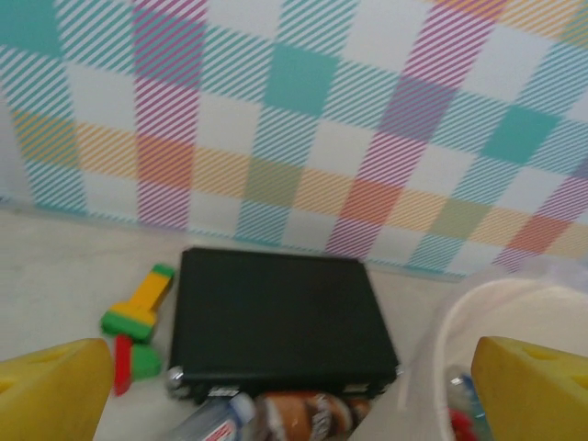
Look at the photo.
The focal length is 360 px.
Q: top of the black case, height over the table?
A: 2.7 inches
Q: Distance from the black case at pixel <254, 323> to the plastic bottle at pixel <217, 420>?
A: 4.7 inches
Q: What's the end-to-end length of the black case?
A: 11.2 inches
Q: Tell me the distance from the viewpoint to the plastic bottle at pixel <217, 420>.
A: 15.2 inches
